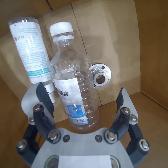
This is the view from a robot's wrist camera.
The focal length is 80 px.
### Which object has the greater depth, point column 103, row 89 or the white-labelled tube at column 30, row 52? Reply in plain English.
The more distant is point column 103, row 89.

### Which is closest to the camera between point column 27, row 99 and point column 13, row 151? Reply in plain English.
Point column 27, row 99 is closer to the camera.

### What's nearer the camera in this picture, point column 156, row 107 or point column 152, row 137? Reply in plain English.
That would be point column 152, row 137.

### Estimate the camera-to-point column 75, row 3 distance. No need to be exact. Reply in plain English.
Approximately 122 mm.

